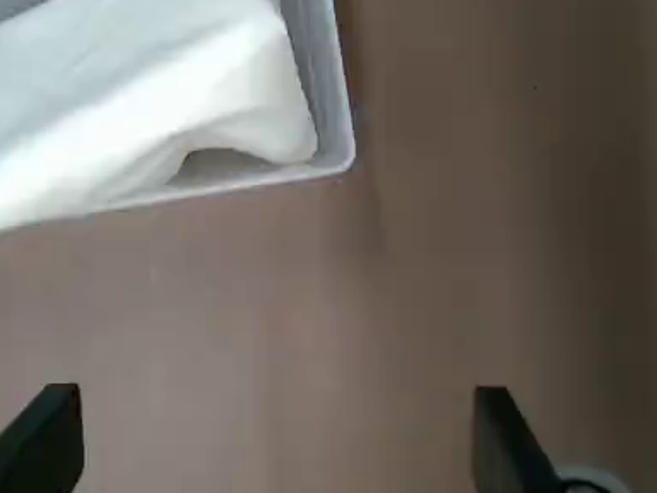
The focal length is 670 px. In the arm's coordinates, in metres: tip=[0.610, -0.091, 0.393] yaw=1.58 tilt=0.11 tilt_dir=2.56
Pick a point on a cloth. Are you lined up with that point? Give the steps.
Cloth: at (72, 106)
Going straight down, the gripper lands at: (287, 224)
Error right in the picture: about -0.128 m
Error up in the picture: about 0.087 m
Picture right, in the arm's axes = (cos(yaw), sin(yaw)) = (cos(1.58), sin(1.58)) = (-0.009, 1.000)
Picture up, in the arm's axes = (-sin(yaw), cos(yaw)) = (-1.000, -0.009)
Move = error right * picture right + error up * picture up = -0.128 * (-0.009, 1.000) + 0.087 * (-1.000, -0.009) = (-0.086, -0.129) m
New position = tip + move = (0.610, -0.091) + (-0.086, -0.129) = (0.524, -0.220) m
Length of the move = sqrt((-0.086)^2 + (-0.129)^2) = 0.155 m
Lined up (within 0.02 m)? 0.155 >= 0.02, so no
